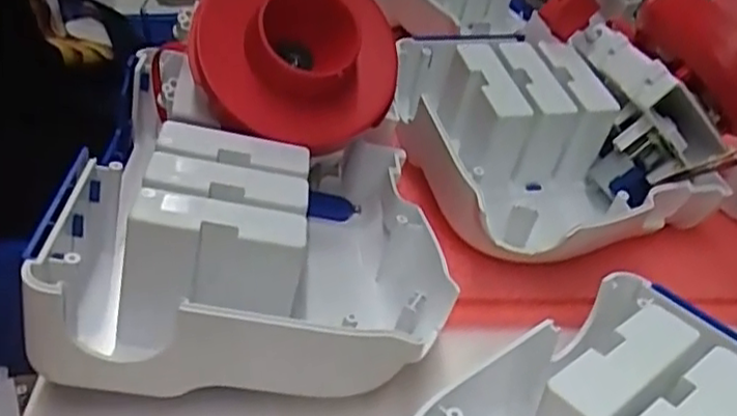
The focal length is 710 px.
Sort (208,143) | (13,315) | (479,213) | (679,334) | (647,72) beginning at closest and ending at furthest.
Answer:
(679,334), (208,143), (479,213), (647,72), (13,315)

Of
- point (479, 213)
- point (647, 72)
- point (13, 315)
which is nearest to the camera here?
point (479, 213)

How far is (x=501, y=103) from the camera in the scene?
33.1cm

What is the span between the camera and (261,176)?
26.9 centimetres

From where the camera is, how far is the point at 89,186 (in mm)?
268

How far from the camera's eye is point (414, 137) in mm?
371

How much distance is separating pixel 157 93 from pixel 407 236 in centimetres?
13.0

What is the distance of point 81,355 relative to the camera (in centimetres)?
23.2

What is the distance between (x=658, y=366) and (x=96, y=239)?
207mm

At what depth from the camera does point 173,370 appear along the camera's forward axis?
0.24 meters

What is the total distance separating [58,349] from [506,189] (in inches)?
8.80

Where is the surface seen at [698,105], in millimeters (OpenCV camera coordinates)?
(159, -49, 342)

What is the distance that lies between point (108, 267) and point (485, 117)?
0.598ft

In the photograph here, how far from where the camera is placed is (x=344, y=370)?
245 mm

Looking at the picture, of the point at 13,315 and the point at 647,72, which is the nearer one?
the point at 647,72

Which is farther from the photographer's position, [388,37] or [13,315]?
[13,315]

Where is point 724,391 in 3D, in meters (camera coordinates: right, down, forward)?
(0.104, 0.054, 0.208)

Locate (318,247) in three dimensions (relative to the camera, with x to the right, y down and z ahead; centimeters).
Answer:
(-2.3, 1.8, 32.3)

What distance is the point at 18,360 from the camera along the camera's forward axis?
2.027 feet

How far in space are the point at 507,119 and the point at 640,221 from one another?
0.08 m

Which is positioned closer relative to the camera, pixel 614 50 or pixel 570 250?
pixel 570 250

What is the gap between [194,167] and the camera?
262 mm

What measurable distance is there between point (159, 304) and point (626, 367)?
0.16 metres
